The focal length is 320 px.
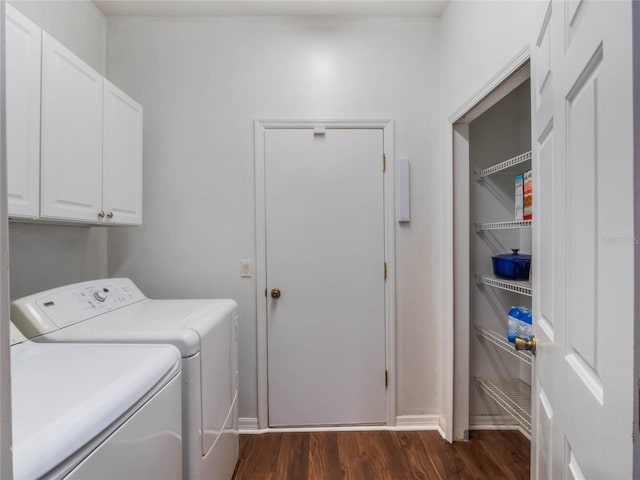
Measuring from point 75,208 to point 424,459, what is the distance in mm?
2159

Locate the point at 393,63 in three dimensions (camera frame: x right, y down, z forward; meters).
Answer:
(0.48, -1.15, 2.09)

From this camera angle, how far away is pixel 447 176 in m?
1.94

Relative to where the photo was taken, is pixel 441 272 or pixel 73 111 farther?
pixel 441 272

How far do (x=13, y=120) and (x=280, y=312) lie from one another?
1.54 m

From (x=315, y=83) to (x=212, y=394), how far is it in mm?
1859

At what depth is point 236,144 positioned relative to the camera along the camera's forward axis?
6.84 feet

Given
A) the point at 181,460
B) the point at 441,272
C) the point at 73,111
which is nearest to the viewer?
the point at 181,460

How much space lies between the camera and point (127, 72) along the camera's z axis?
6.79 ft

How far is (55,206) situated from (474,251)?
2.20 metres

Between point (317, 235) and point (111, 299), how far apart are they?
1173 millimetres

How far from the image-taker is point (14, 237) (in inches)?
57.8

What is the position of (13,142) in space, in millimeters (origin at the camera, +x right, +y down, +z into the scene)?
(-1037, -330, 1090)

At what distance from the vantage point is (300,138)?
2080 millimetres

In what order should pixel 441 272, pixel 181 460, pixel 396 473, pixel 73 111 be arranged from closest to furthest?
1. pixel 181 460
2. pixel 73 111
3. pixel 396 473
4. pixel 441 272

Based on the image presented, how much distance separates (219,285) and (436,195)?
60.0 inches

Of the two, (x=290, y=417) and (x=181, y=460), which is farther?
(x=290, y=417)

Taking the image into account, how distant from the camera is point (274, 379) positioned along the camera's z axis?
6.83 feet

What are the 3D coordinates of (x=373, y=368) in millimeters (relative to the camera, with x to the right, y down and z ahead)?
(348, 836, 2094)

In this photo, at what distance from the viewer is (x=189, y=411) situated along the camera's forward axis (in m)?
1.13

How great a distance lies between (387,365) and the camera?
2096 mm

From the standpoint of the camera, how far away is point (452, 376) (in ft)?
6.38

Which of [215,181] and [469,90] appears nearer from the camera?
[469,90]
